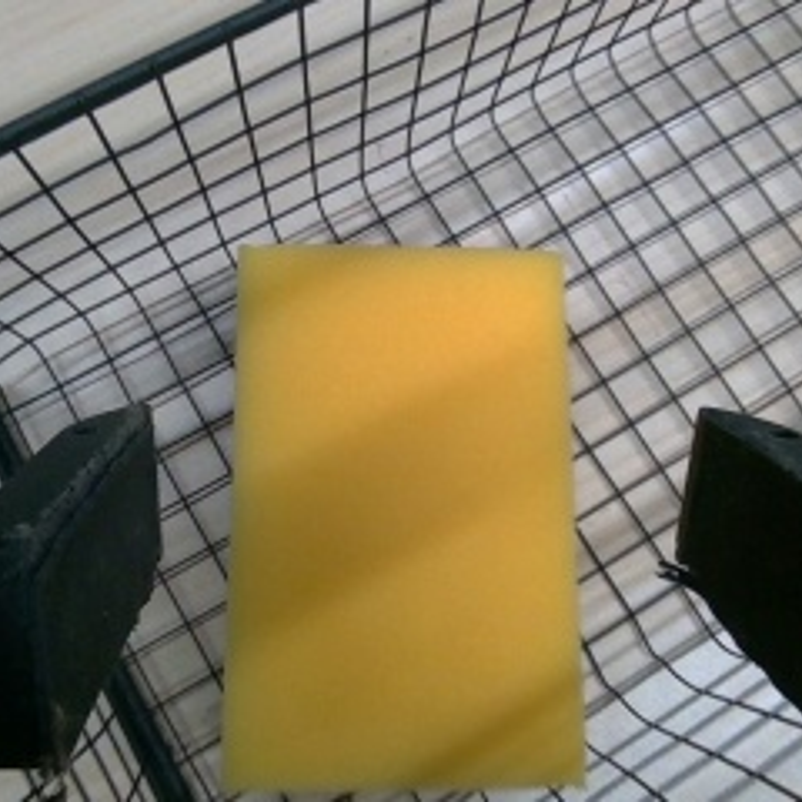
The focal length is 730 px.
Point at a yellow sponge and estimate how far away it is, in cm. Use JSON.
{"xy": [402, 656], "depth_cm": 13.8}
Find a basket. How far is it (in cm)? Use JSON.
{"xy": [776, 162], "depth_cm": 19.5}
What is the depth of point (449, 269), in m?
0.152
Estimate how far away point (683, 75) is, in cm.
19.9
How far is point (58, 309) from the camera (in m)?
0.183
